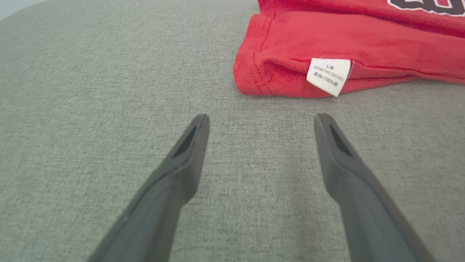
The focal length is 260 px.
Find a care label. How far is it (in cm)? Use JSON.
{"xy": [329, 70], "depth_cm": 17.1}
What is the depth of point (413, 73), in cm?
19.1
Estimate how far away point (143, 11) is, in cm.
30.1
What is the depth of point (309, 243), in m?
0.126
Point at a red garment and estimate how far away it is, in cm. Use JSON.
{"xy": [420, 27], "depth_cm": 22.8}
